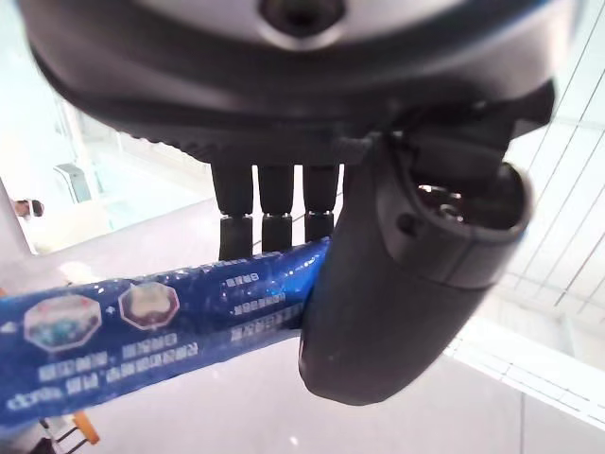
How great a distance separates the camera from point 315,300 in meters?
0.090

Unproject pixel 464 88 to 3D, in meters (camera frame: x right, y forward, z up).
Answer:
(0.027, 0.047, 0.025)

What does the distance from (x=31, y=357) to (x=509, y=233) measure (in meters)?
0.105

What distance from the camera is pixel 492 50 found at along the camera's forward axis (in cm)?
4.4

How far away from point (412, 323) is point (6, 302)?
0.101 metres

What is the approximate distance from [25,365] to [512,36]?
113mm

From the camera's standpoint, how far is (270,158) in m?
0.067

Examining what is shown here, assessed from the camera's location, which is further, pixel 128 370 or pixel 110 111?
pixel 128 370

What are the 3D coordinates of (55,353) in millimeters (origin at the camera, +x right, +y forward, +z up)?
(-60, 68, -28)

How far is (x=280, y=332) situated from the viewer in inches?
4.07

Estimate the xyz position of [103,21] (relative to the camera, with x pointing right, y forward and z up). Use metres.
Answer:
(-0.031, 0.044, 0.034)

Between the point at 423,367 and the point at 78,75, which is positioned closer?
the point at 78,75

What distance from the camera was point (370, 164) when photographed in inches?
2.38

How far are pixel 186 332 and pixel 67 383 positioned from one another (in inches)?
1.15

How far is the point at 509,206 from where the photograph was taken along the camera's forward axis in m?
0.057

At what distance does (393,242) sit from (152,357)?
0.075 meters

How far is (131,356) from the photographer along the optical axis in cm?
8.0

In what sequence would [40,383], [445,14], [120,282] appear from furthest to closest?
[120,282], [40,383], [445,14]

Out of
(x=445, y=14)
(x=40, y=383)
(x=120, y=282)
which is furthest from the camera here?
(x=120, y=282)

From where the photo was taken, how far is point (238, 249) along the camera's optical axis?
0.435ft

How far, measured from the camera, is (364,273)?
0.068 meters

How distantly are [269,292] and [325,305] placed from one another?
0.086 ft
